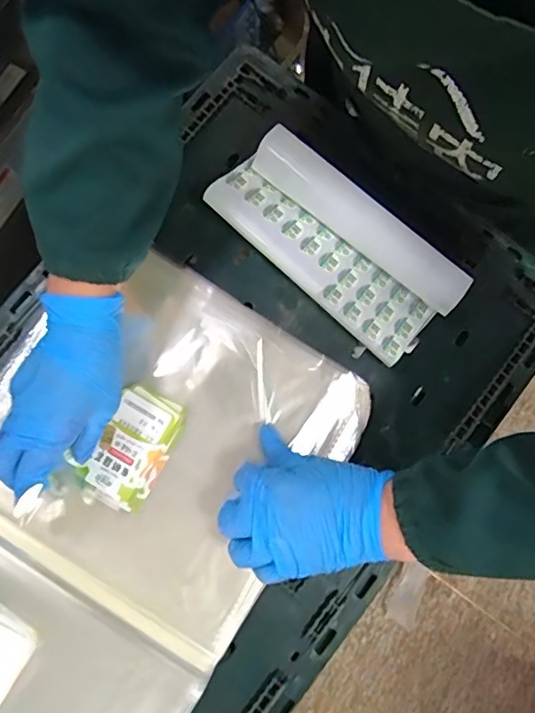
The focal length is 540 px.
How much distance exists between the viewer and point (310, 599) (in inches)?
17.23

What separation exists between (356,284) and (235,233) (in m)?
0.117

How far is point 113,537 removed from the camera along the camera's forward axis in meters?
0.431

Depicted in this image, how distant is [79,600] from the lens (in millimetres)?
422

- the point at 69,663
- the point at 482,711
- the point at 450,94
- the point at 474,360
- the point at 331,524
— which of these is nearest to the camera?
the point at 450,94

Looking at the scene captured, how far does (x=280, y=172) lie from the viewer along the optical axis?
466mm

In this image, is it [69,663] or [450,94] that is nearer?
[450,94]

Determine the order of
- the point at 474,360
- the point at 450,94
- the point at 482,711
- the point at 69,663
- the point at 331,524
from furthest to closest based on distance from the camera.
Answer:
the point at 482,711
the point at 474,360
the point at 69,663
the point at 331,524
the point at 450,94

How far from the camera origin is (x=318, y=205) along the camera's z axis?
0.473m

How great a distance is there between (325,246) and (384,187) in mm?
98

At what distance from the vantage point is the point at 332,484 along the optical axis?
372mm

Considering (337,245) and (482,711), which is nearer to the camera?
(337,245)

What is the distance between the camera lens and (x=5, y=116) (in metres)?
0.853

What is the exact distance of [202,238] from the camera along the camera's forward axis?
477mm

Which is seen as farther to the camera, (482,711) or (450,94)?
(482,711)

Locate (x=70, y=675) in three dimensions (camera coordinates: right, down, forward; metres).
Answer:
(-0.149, 0.242, 0.408)

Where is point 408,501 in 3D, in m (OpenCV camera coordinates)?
(0.091, 0.094, 0.347)

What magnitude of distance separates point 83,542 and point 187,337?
0.603 feet

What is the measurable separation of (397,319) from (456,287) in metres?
0.054

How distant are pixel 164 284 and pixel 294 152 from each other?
16.0cm

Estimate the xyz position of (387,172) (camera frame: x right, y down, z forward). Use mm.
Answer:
(113, -173, 506)

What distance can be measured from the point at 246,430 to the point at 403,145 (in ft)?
0.983

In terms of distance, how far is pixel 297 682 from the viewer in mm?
430
